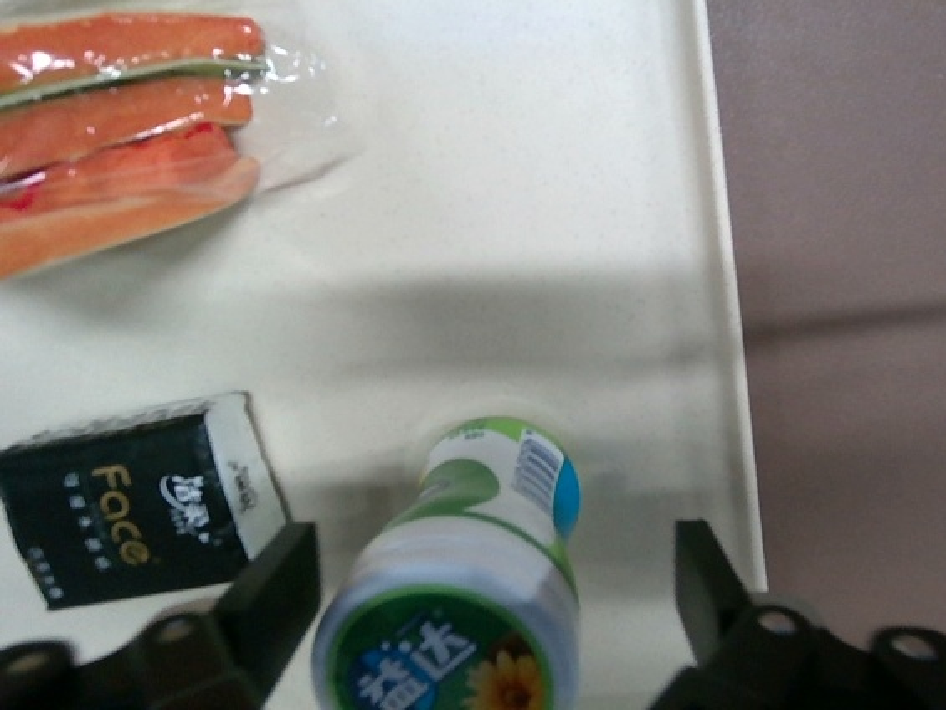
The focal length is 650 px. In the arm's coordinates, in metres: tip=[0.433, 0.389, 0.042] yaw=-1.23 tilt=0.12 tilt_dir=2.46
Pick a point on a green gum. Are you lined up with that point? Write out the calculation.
Green gum: pixel (478, 591)
Going straight down, the gripper lands at: (502, 530)
Offset right in the picture ≈ 0.001 m
Offset up in the picture ≈ 0.007 m, ignoring height (the point only appears below the landing spot because of the viewpoint)
Picture right, in the arm's axes = (cos(yaw), sin(yaw)) = (cos(-1.23), sin(-1.23)) = (0.334, -0.942)
Picture up, in the arm's axes = (-sin(yaw), cos(yaw)) = (0.942, 0.334)
Move = offset right × picture right + offset up × picture up = 0.001 × (0.334, -0.942) + 0.007 × (0.942, 0.334) = (0.007, 0.001) m
New position = tip + move = (0.433, 0.389) + (0.007, 0.001) = (0.440, 0.390) m
Distance to move = √(0.007² + 0.001²) = 0.007 m
Lined up (within 0.02 m)? 0.007 < 0.02, so yes
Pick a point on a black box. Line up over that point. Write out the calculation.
Black box: pixel (136, 518)
Going straight down, the gripper lands at: (502, 530)
Offset right in the picture ≈ -0.110 m
Offset up in the picture ≈ -0.011 m
Picture right, in the arm's axes = (cos(yaw), sin(yaw)) = (cos(-1.23), sin(-1.23)) = (0.334, -0.942)
Picture up, in the arm's axes = (-sin(yaw), cos(yaw)) = (0.942, 0.334)
Move = offset right × picture right + offset up × picture up = -0.110 × (0.334, -0.942) + (-0.011) × (0.942, 0.334) = (-0.047, 0.100) m
New position = tip + move = (0.433, 0.389) + (-0.047, 0.100) = (0.386, 0.489) m
Distance to move = √((-0.047)² + 0.100²) = 0.110 m
Lined up already (within 0.02 m)? 0.110 ≥ 0.02, so no
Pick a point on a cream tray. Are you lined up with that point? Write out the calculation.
Cream tray: pixel (551, 158)
Going straight down, the gripper lands at: (502, 530)
Offset right in the picture ≈ 0.009 m
Offset up in the picture ≈ 0.088 m
Picture right, in the arm's axes = (cos(yaw), sin(yaw)) = (cos(-1.23), sin(-1.23)) = (0.334, -0.942)
Picture up, in the arm's axes = (-sin(yaw), cos(yaw)) = (0.942, 0.334)
Move = offset right × picture right + offset up × picture up = 0.009 × (0.334, -0.942) + 0.088 × (0.942, 0.334) = (0.086, 0.021) m
New position = tip + move = (0.433, 0.389) + (0.086, 0.021) = (0.519, 0.410) m
Distance to move = √(0.086² + 0.021²) = 0.089 m
Lined up (within 0.02 m)? 0.089 ≥ 0.02, so no
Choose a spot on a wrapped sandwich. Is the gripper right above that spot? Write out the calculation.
Wrapped sandwich: pixel (118, 109)
Going straight down, the gripper lands at: (502, 530)
Offset right in the picture ≈ -0.086 m
Offset up in the picture ≈ 0.101 m
Picture right, in the arm's axes = (cos(yaw), sin(yaw)) = (cos(-1.23), sin(-1.23)) = (0.334, -0.942)
Picture up, in the arm's axes = (-sin(yaw), cos(yaw)) = (0.942, 0.334)
Move = offset right × picture right + offset up × picture up = -0.086 × (0.334, -0.942) + 0.101 × (0.942, 0.334) = (0.066, 0.115) m
New position = tip + move = (0.433, 0.389) + (0.066, 0.115) = (0.499, 0.504) m
Distance to move = √(0.066² + 0.115²) = 0.133 m
Lined up (within 0.02 m)? 0.133 ≥ 0.02, so no
